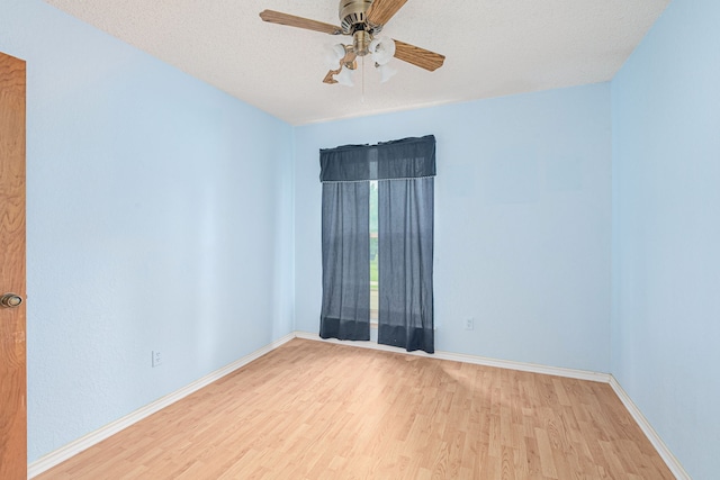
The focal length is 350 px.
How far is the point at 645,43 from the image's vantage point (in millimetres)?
2211

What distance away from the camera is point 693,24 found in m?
1.68

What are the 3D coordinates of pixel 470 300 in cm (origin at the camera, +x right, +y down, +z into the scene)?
(107, 59, 335)

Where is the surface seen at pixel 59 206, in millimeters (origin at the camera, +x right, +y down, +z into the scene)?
(-1678, -188, 1929)

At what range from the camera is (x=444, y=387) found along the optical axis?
112 inches

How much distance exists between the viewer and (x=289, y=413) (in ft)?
8.05

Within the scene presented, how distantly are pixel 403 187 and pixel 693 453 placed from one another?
8.90 ft

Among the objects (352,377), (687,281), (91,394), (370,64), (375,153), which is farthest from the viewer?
(375,153)

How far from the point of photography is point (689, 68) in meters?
1.72

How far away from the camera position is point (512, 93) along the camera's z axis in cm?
315

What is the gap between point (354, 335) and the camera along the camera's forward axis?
3814 millimetres

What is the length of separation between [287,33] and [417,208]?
1.94 meters

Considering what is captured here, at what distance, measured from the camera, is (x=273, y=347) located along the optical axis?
376 cm

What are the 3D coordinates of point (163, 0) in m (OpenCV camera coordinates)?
(-1.05, -1.28, 1.85)

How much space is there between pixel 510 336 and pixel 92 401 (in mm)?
3213

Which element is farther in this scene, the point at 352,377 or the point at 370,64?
the point at 352,377

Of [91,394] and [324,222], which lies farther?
[324,222]

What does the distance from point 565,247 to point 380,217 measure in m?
1.72

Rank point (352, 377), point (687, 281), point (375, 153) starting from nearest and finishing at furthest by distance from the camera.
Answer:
1. point (687, 281)
2. point (352, 377)
3. point (375, 153)

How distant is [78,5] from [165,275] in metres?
1.69

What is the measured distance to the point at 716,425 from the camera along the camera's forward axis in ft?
4.93

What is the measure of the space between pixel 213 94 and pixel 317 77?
0.93 m
